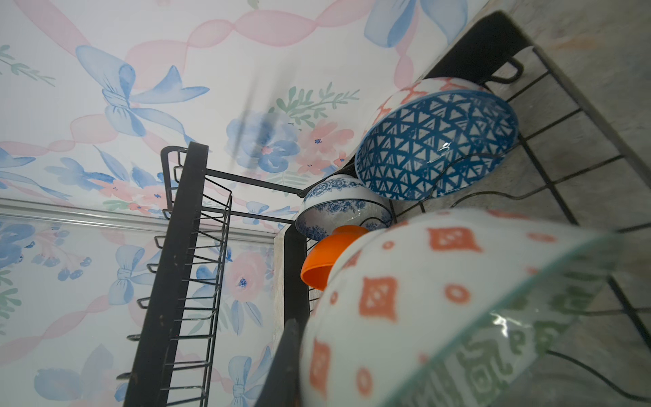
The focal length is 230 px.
From where the picture was taken, the spot at [247, 294] is about 701 mm away.
The distance from the camera to the spot at [388, 217] is 272 mm.
Looking at the spot at [308, 70] and the spot at [70, 353], what sits nearer the lens is the spot at [308, 70].
In terms of distance to the camera, between the spot at [372, 54] and the spot at [571, 49] the larger belongs to the spot at [372, 54].
